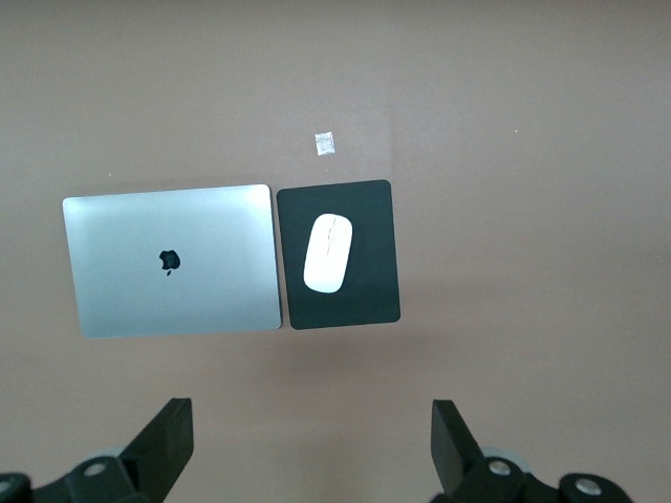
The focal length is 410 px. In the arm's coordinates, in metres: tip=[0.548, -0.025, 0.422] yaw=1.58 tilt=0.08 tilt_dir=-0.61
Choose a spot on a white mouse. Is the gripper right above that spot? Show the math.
White mouse: pixel (327, 256)
Where the gripper would land: (345, 254)
Error right in the picture ≈ -0.025 m
Error up in the picture ≈ -0.002 m
Picture right, in the arm's axes = (cos(yaw), sin(yaw)) = (cos(1.58), sin(1.58)) = (-0.009, 1.000)
Picture up, in the arm's axes = (-sin(yaw), cos(yaw)) = (-1.000, -0.009)
Move = error right × picture right + error up × picture up = -0.025 × (-0.009, 1.000) + (-0.002) × (-1.000, -0.009) = (0.002, -0.025) m
Target = tip + move = (0.548, -0.025) + (0.002, -0.025) = (0.550, -0.050) m
Distance to move = √(0.002² + (-0.025)²) = 0.025 m
Lined up (within 0.02 m)? 0.025 ≥ 0.02, so no
